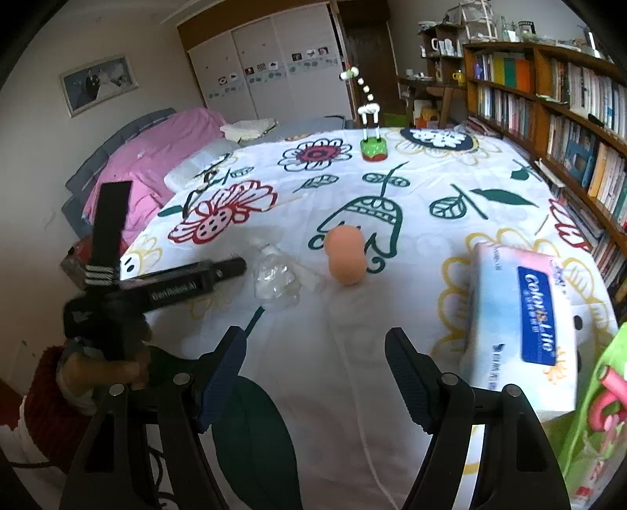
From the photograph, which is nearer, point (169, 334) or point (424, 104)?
point (169, 334)

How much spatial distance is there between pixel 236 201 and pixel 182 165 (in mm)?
1343

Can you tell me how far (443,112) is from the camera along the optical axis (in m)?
1.278

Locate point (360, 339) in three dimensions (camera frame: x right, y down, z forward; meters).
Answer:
(0.036, 0.057, 0.180)

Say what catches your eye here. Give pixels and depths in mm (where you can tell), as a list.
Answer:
- long wooden bookshelf [568, 102]
- peach-coloured sponge [347, 255]: 205 mm
- white cloth [392, 306]: 192 mm
- crumpled clear plastic bag [274, 281]
- green patterned bag [595, 411]

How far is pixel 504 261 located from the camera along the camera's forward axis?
134 mm

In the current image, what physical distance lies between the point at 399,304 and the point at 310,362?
0.087m

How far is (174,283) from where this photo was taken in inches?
5.89

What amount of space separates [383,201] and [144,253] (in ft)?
1.307

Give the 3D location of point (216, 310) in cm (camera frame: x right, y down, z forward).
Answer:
(-10.1, 4.5, 23.2)

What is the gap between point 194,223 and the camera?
1.200 ft

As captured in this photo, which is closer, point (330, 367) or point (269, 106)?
point (330, 367)

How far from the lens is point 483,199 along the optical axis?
0.253 meters

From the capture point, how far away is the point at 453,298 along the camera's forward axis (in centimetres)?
18.1

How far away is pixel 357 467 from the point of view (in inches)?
4.55

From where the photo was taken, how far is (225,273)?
0.706 ft

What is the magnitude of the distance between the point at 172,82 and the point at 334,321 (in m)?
3.957

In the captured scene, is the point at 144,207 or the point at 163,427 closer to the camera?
the point at 163,427
